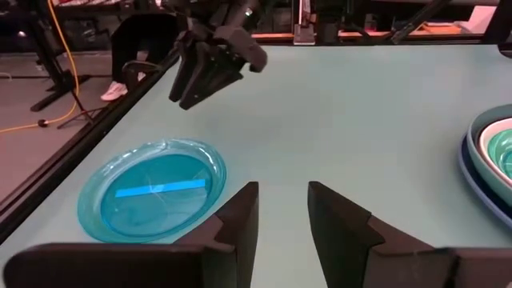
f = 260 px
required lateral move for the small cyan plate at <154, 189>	Left
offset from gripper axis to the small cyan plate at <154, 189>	13.1 centimeters left, 9.2 centimeters down
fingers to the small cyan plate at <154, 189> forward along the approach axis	16.6 centimeters
